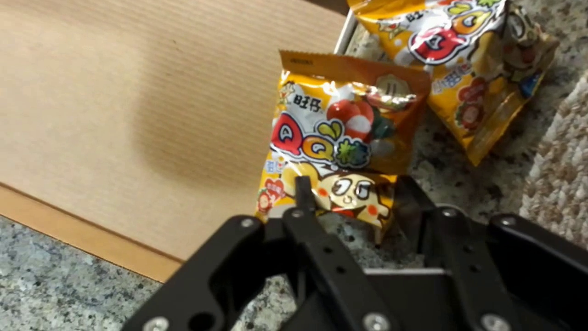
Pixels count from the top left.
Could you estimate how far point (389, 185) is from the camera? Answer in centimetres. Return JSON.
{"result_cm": 16.2}

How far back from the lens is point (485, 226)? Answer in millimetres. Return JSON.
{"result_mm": 129}

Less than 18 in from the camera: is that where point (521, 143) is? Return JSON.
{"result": true}

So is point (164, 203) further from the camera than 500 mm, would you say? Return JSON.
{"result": false}

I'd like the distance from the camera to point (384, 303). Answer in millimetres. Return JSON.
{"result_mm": 75}

